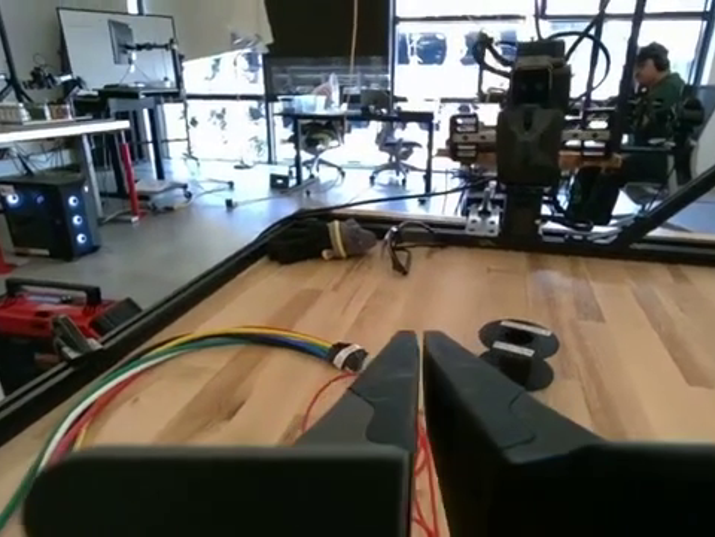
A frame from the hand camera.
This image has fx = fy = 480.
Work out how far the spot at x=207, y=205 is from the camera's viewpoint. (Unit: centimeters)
484.8 cm.
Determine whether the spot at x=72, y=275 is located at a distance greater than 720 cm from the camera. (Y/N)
N.
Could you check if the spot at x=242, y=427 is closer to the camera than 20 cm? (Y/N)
N.
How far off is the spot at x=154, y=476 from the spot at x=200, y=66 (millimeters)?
5764 mm.
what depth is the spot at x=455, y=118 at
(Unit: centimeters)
58.0 cm.
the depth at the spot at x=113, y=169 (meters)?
4.645 m.
